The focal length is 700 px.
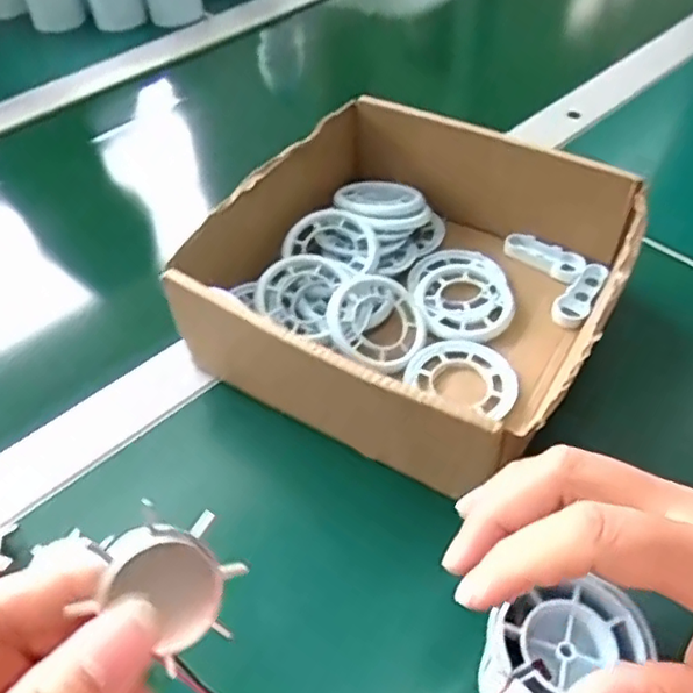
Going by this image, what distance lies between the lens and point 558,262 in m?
0.429

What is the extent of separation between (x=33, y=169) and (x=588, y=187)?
0.864 meters

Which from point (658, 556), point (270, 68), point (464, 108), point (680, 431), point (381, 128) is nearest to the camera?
point (658, 556)

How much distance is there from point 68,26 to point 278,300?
48.1cm

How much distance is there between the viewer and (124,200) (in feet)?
3.577

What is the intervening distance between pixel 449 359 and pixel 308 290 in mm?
90

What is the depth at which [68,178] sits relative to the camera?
3.378 ft

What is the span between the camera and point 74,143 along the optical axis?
3.290 ft

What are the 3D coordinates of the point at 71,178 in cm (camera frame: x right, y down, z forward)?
(-40.8, -24.9, 103.2)

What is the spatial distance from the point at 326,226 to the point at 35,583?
0.284 m

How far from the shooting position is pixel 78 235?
42.69 inches

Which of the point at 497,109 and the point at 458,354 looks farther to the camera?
the point at 497,109

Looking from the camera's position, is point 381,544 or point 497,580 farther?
point 381,544

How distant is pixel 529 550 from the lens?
20.3 cm

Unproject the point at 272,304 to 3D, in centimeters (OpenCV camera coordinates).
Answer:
(-4.1, -2.4, 38.7)

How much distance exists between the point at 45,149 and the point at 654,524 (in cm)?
100.4

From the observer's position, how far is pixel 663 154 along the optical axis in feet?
2.801

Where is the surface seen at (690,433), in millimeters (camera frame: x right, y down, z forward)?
(259, 65, 524)

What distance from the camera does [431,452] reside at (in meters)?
0.335

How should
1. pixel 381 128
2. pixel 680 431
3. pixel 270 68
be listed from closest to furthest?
pixel 381 128, pixel 680 431, pixel 270 68

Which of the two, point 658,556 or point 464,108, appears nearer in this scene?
point 658,556

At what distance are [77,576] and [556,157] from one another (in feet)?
1.071

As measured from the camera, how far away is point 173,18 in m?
0.689
